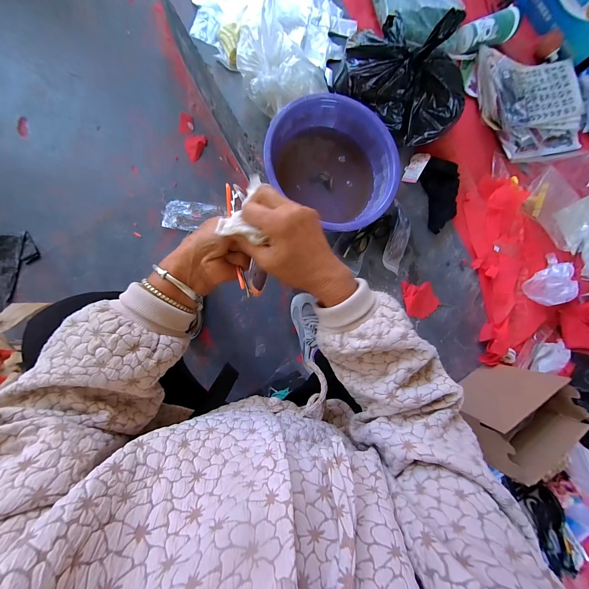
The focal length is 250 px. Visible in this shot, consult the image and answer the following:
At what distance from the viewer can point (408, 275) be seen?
2.119ft

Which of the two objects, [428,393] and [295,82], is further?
[295,82]

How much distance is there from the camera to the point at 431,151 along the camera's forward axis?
71.4 centimetres

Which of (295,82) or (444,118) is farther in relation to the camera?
(444,118)

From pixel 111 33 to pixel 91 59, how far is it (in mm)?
111

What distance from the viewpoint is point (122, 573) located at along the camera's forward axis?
0.132 metres

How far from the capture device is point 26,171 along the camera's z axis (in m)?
0.680

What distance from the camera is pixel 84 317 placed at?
221 mm

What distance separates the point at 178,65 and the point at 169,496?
107.5 centimetres

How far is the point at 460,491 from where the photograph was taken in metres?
0.192

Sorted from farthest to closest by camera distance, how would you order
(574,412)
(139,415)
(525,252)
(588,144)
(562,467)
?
(588,144) > (525,252) > (562,467) > (574,412) > (139,415)

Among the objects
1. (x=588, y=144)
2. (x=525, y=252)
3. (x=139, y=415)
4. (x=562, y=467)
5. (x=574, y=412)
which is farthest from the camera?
(x=588, y=144)

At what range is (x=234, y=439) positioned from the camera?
0.742 feet

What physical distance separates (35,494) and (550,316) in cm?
104.5

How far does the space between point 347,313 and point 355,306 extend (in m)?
0.011

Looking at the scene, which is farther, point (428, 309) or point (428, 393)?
point (428, 309)

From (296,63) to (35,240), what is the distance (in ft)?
2.586

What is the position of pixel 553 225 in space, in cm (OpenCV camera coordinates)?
(74.4, -19.9, 71.2)

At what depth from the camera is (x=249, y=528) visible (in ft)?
0.464

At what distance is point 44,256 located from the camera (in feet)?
2.170

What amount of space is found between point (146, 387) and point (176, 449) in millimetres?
66

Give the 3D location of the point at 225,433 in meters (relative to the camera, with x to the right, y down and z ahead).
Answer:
(-0.064, 0.129, 0.230)

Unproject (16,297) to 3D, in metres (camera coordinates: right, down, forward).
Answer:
(-0.711, 0.007, 0.634)
